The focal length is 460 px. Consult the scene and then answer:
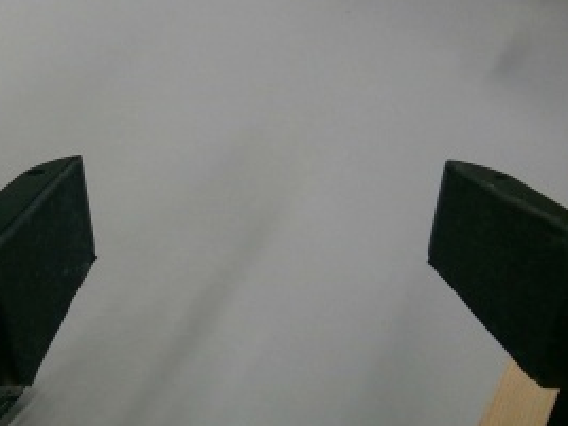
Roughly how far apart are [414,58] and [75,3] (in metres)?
0.176

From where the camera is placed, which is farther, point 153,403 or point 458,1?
point 458,1

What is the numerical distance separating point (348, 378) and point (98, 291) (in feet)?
0.333

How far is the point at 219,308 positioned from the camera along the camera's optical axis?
0.591 feet

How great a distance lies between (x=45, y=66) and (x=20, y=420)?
0.152 m

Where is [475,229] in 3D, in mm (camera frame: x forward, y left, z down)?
(97, -38, 3)

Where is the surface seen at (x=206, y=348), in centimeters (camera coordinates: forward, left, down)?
(17.5, 3.0, 5.2)

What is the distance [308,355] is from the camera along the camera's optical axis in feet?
0.593

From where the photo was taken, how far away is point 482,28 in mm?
260

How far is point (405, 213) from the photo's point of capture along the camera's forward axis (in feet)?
0.691

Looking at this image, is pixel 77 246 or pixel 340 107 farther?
pixel 340 107

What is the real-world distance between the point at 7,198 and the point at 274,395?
0.127 metres

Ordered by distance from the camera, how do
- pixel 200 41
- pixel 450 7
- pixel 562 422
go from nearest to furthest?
pixel 562 422, pixel 200 41, pixel 450 7

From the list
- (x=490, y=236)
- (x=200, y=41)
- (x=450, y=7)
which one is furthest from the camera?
(x=450, y=7)

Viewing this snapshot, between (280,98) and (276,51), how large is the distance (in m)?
0.028

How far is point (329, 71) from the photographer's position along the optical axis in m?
0.230

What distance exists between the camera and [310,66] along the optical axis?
0.752 feet

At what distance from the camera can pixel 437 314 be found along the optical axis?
0.646 feet

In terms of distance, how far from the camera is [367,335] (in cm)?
18.8

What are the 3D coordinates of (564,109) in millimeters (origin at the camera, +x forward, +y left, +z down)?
(250, -142, -53)

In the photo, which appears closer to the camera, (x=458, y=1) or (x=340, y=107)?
(x=340, y=107)

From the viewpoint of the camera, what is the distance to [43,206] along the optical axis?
0.078 m

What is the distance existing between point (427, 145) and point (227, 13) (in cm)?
11.9
